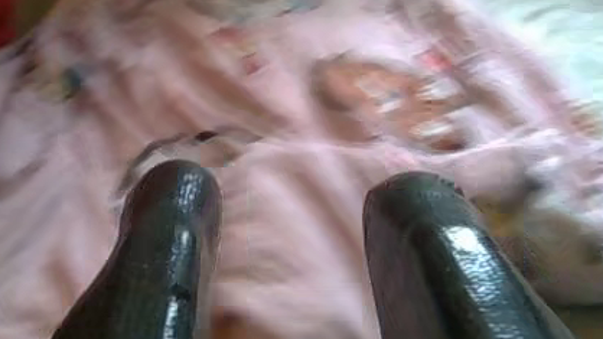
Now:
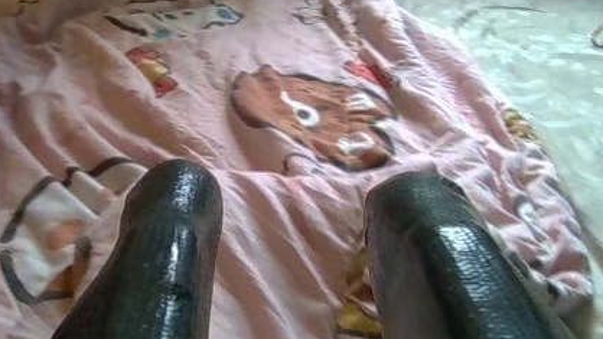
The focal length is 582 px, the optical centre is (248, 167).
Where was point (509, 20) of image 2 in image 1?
[577, 21]
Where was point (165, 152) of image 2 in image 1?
[253, 129]
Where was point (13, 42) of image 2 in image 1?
[106, 21]
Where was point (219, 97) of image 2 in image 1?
[300, 81]
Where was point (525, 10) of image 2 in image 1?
[593, 11]
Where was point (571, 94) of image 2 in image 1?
out of view
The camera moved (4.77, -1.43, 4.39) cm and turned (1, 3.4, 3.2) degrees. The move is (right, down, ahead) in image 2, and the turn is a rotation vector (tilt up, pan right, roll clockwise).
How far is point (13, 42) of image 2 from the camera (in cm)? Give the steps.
In image 1: (106, 21)
Lens distortion: small
With the camera's turn undone = (106, 21) rotated by (-1, -3.4, -3.2) degrees = (62, 39)
Parallax in x = 62 - 13 = 49 px
Pixels from centre = 62 - 248 = -186 px
Depth = (focal length * move right - pixels from centre * move ahead) / parallax = (582 * 4.77 - (-186) * 4.39) / 49 = (2776.14 - (-816.54)) / 49 = 3592.68 / 49 = 73.3 cm
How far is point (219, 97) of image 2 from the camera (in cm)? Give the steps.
In image 1: (300, 81)
Lens distortion: small
With the camera's turn undone = (300, 81) rotated by (-1, -3.4, -3.2) degrees = (261, 90)
Parallax in x = 261 - 219 = 42 px
Pixels from centre = 261 - 248 = 13 px
Depth = (focal length * move right - pixels from centre * move ahead) / parallax = (582 * 4.77 - 13 * 4.39) / 42 = (2776.14 - 57.07) / 42 = 2719.07 / 42 = 64.7 cm
